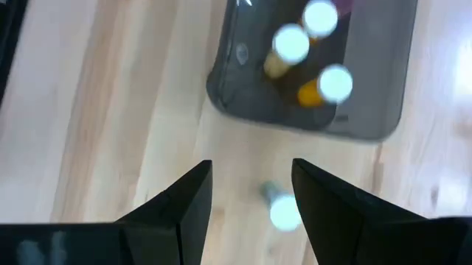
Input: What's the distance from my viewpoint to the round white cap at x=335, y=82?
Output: 183 millimetres
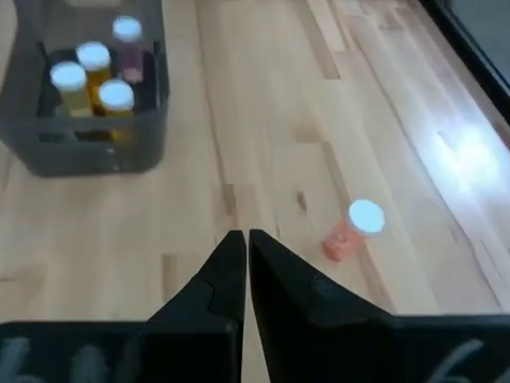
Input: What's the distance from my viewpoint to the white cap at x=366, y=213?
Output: 245 millimetres
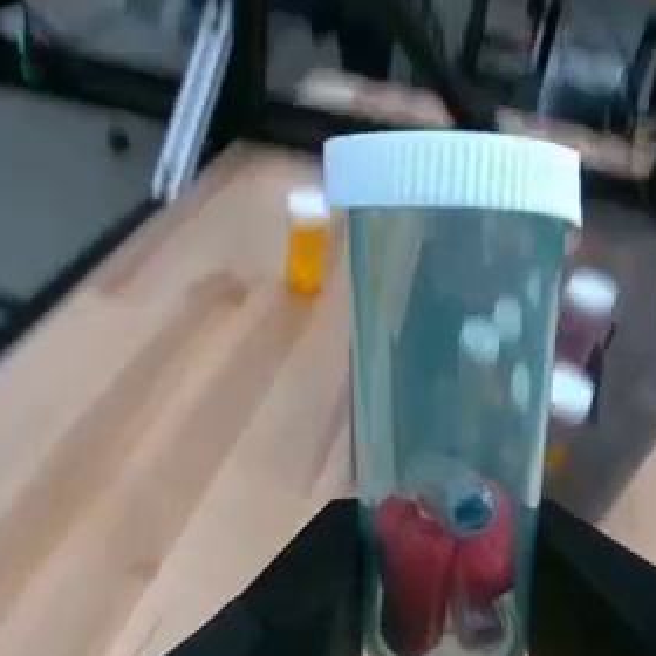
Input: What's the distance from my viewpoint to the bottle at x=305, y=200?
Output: 450 millimetres
